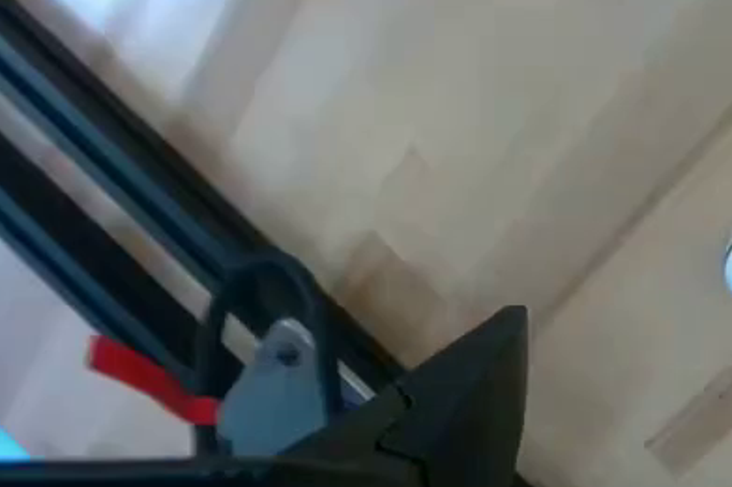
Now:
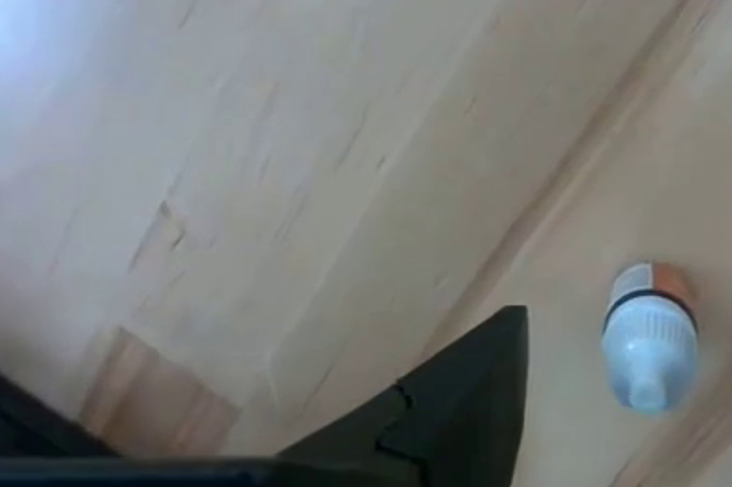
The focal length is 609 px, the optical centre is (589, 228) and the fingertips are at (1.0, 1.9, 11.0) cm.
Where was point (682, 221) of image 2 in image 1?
out of view
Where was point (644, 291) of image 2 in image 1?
out of view
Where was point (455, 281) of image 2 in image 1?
[610, 223]
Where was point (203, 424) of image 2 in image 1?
[416, 306]
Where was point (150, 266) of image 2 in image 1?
[398, 189]
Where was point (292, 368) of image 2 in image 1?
[486, 276]
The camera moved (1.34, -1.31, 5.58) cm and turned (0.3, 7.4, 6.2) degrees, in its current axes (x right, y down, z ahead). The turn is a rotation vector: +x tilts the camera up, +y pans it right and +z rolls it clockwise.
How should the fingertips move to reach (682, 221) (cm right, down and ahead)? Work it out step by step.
Same point in image 1: out of view, so can't triangulate
Depth by eye ≈ 13.4 cm
Right of the camera = (x − centre x) × depth ÷ focal length = (682 − 589) × 13.4 ÷ 609 = 2.0 cm
Down from the camera = (y − centre y) × depth ÷ focal length = (221 − 228) × 13.4 ÷ 609 = -0.2 cm
Offset = (right, down, depth) − fingertips = (2.0, -0.2, 13.4) − (1.0, 1.9, 11.0) = (1.0, -2.1, 2.4) cm
Between the fingers? no
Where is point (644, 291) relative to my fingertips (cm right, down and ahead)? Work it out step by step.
Same point in image 1: out of view, so can't triangulate
Depth by eye ≈ 12.6 cm
Right of the camera = (x − centre x) × depth ÷ focal length = (644 − 589) × 12.6 ÷ 609 = 1.1 cm
Down from the camera = (y − centre y) × depth ÷ focal length = (291 − 228) × 12.6 ÷ 609 = 1.3 cm
Offset = (right, down, depth) − fingertips = (1.1, 1.3, 12.6) − (1.0, 1.9, 11.0) = (0.1, -0.6, 1.6) cm
Between the fingers? no
